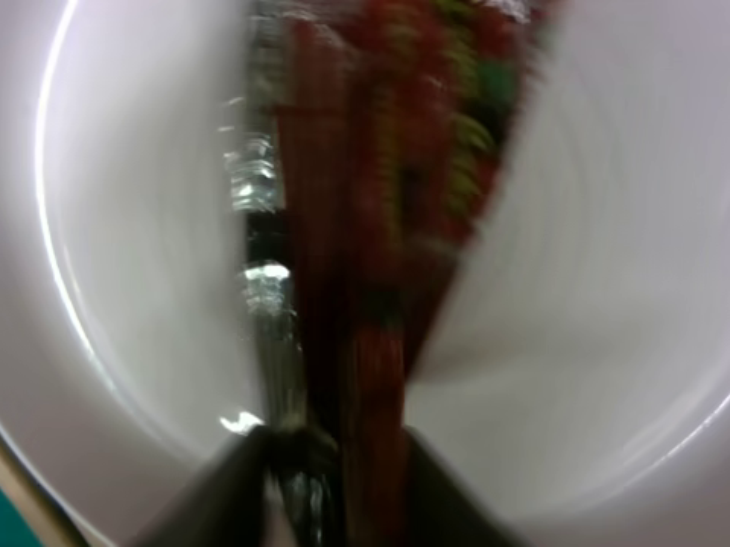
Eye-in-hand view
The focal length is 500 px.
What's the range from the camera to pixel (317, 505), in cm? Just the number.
8.2
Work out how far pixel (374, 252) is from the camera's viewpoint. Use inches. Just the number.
3.4
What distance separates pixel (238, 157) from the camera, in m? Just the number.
0.102
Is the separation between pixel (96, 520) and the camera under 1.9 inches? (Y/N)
N
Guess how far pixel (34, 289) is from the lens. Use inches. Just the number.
4.2
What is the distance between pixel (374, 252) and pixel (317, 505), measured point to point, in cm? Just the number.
4.3
